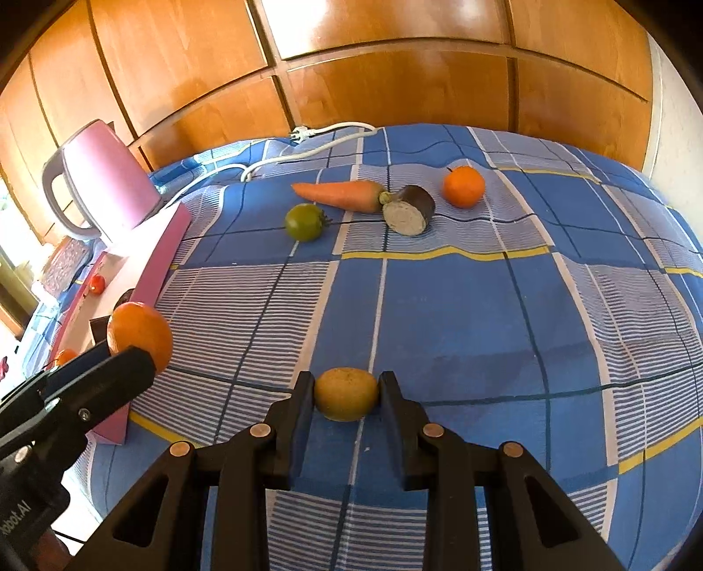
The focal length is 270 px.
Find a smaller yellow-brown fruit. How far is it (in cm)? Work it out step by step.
Position in the image: (345, 391)
Edges: (346, 367), (346, 421)
Span in the image = 421 - 367 = 54 px
Actual span ~ 2.3 cm
Distance = focal length * actual span / span in the image = 270 * 2.3 / 54 = 11.5 cm
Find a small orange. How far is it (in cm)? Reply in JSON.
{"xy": [465, 185], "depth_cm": 19.6}
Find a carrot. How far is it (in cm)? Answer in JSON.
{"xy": [355, 195], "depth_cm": 22.7}
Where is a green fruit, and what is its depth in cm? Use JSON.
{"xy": [306, 221], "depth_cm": 21.2}
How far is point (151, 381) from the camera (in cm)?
8.8
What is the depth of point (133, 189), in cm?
32.5
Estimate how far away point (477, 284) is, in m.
0.163
